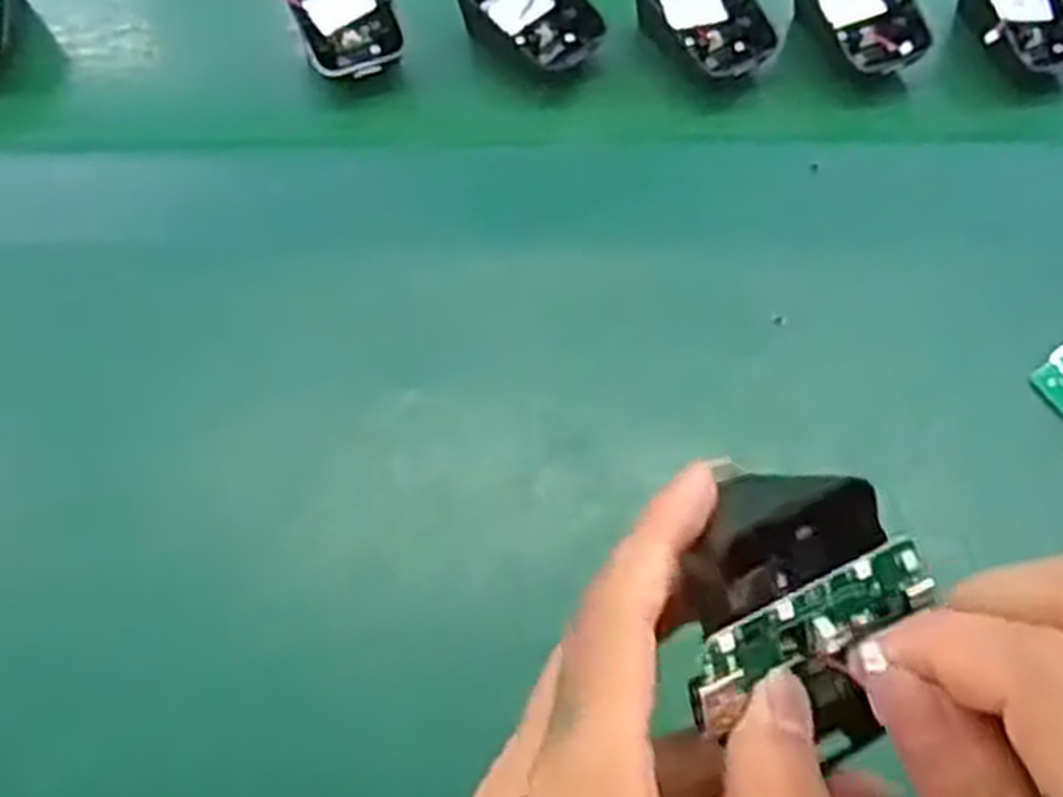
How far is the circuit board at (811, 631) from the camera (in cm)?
25.3
